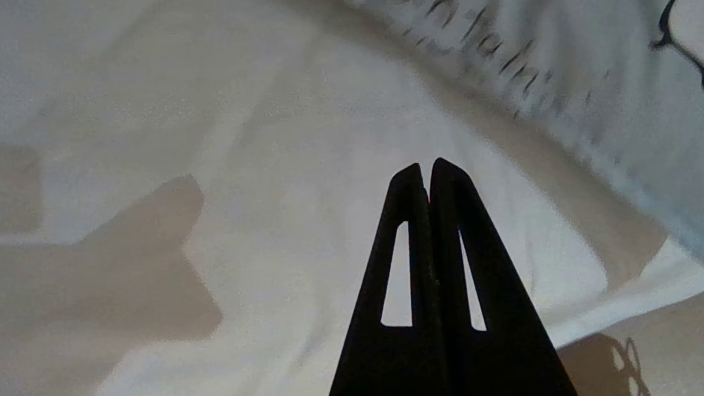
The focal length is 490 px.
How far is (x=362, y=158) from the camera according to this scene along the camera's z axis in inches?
12.73

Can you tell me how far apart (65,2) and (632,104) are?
1.199 feet

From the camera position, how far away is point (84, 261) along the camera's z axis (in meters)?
0.274

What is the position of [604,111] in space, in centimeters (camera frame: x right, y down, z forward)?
(15.3, -5.2, 28.4)

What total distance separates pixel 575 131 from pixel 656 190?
62mm

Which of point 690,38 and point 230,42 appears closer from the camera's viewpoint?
point 690,38

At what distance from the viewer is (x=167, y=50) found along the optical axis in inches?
13.03

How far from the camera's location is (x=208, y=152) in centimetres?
30.6

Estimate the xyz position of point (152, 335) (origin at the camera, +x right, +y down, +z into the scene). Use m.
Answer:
(-0.109, 0.075, 0.275)

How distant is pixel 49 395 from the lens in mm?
263

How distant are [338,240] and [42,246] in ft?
0.528

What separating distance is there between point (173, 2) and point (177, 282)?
19.6 cm

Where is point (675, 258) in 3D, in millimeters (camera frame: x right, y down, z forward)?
(268, 51, 385)

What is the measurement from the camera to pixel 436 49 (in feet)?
1.064

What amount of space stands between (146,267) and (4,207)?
0.081 m

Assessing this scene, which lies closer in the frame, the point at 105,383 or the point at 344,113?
the point at 105,383

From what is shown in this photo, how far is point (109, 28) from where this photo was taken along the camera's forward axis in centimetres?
33.0

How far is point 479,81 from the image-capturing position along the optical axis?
0.322 meters

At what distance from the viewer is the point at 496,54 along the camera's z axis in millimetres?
301

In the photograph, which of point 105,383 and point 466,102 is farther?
point 466,102

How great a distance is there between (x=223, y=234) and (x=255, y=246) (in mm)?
20
